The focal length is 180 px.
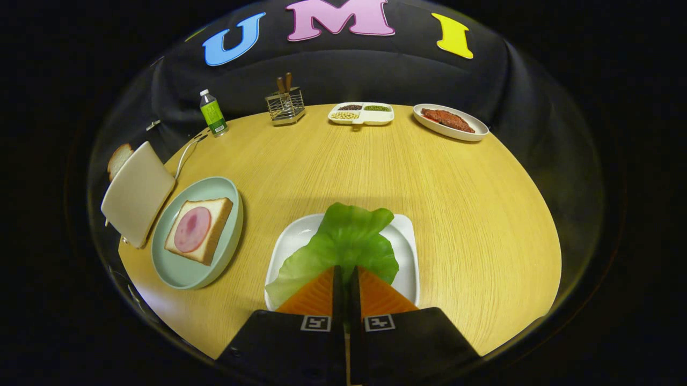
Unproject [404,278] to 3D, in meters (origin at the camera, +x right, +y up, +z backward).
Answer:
(0.050, -0.081, -0.139)

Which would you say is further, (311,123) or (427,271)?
(311,123)

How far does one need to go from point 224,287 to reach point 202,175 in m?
0.322

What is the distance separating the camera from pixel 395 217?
7.07 inches

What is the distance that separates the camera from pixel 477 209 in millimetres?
190

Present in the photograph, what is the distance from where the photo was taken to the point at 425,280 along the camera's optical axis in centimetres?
13.8

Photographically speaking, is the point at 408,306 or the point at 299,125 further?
the point at 299,125

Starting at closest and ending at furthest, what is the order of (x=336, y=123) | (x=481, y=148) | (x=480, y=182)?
(x=480, y=182)
(x=481, y=148)
(x=336, y=123)

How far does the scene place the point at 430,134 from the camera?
13.22 inches

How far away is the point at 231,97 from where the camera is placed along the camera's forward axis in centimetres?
49.5

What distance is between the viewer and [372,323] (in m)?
0.061

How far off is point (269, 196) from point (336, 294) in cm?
19.2

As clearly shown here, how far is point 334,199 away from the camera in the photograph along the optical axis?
0.735ft

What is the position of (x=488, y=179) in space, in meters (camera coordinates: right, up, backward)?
(0.237, 0.040, -0.227)

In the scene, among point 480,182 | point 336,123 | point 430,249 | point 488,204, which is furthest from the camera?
point 336,123

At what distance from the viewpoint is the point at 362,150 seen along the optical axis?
303 millimetres

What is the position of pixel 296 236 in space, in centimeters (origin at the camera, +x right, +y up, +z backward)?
(-5.8, -4.6, -18.3)

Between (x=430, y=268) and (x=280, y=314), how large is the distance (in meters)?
0.140

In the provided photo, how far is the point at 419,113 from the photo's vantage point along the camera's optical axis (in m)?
0.390

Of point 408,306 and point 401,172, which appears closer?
point 408,306

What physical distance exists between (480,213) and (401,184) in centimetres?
12.2

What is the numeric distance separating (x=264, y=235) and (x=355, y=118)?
34.7 cm

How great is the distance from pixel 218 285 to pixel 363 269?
170 mm
